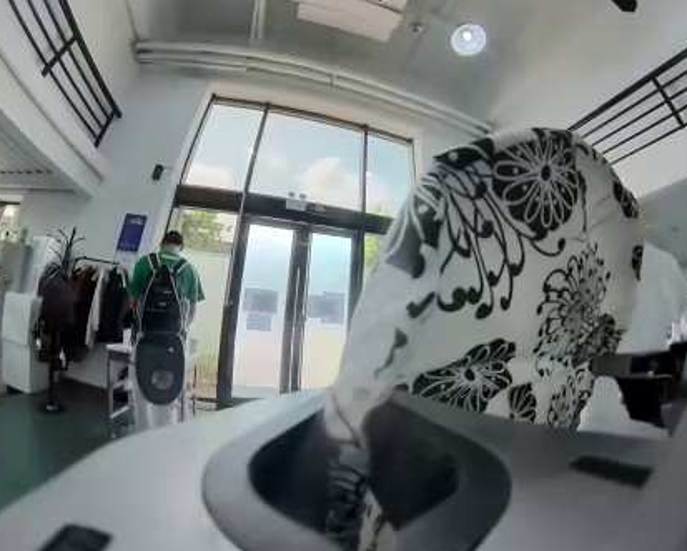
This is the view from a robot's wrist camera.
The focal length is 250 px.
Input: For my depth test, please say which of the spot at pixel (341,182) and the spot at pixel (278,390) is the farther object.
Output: The spot at pixel (341,182).
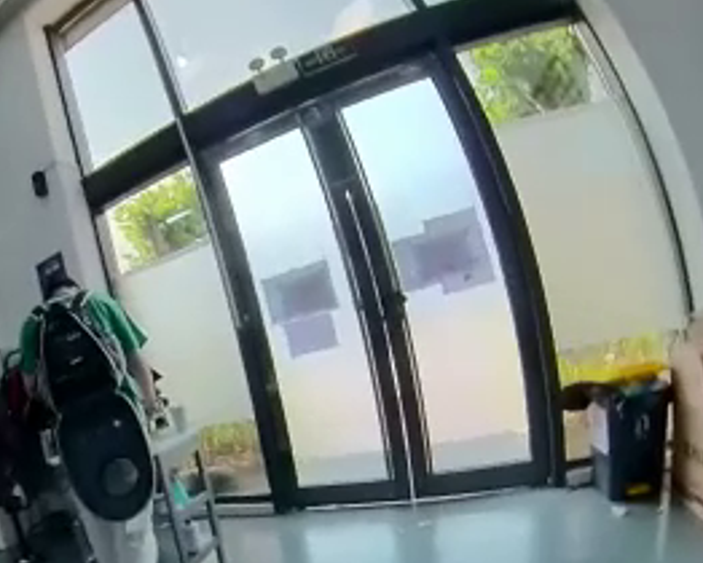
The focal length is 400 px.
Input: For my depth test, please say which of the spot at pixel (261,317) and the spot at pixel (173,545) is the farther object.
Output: The spot at pixel (261,317).
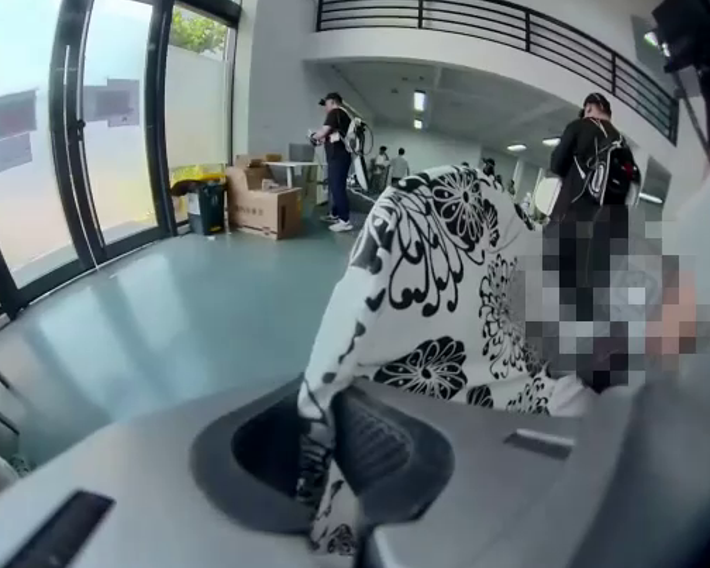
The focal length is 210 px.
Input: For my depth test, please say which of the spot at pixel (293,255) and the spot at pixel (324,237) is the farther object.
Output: The spot at pixel (324,237).
